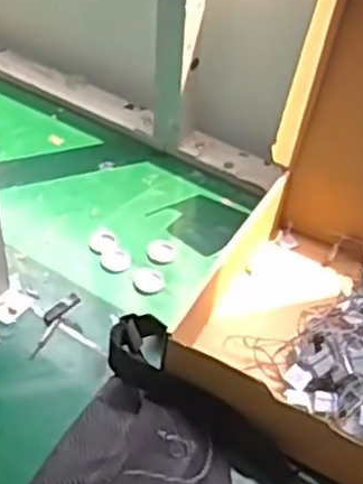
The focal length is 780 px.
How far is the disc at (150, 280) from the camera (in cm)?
85.4
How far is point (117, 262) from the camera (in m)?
0.868
